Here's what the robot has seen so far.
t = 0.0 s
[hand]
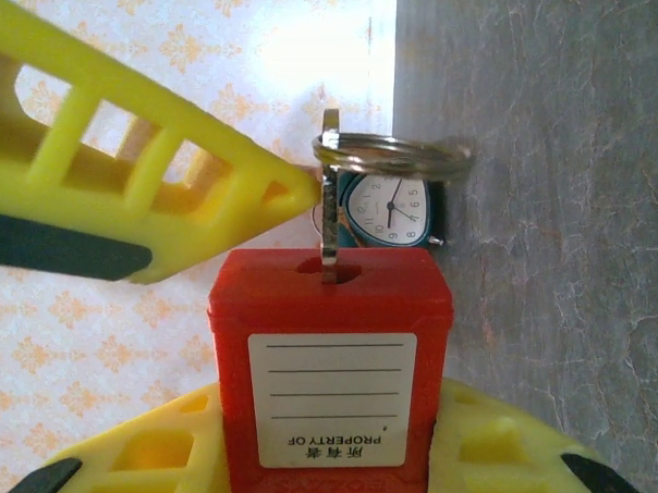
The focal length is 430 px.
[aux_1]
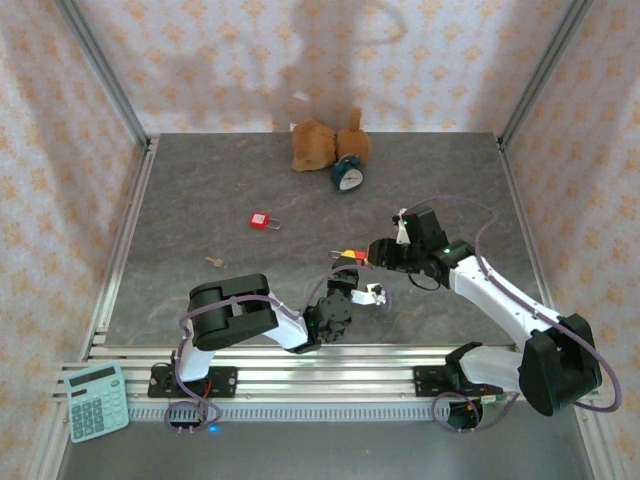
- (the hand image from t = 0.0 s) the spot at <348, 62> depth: 57 cm
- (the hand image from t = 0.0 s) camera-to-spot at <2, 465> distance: 66 cm
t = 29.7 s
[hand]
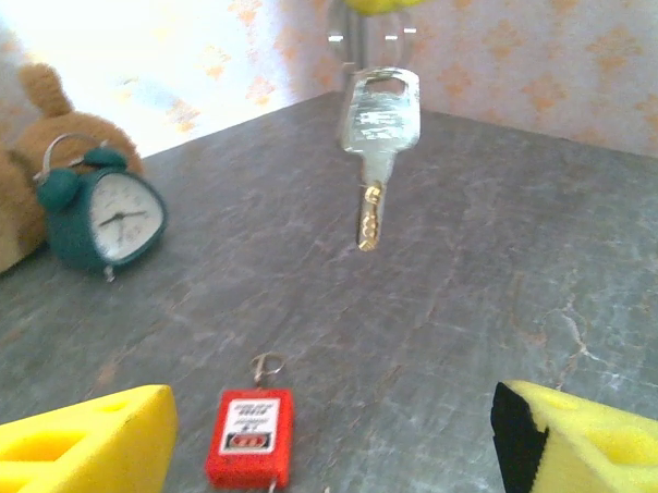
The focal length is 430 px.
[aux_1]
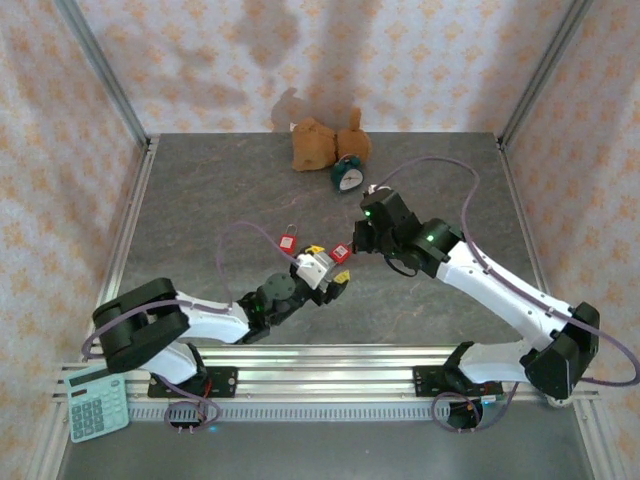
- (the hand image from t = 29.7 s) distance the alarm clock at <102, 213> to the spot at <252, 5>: 43 cm
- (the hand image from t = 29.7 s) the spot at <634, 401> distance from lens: 24 cm
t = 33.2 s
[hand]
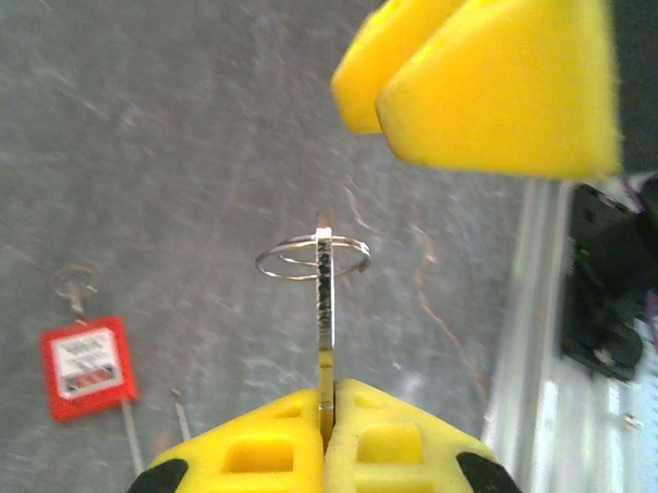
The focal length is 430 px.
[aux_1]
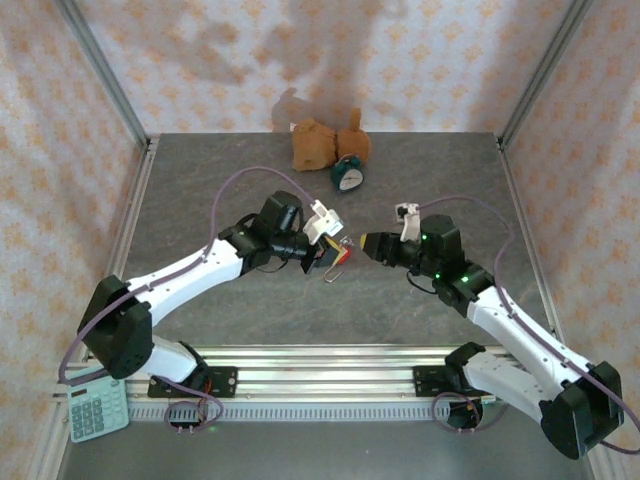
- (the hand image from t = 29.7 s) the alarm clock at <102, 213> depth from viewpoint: 35 cm
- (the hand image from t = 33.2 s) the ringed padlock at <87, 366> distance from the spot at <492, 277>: 30 cm
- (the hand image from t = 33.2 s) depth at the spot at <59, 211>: 27 cm
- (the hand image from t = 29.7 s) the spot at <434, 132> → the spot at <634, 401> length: 43 cm
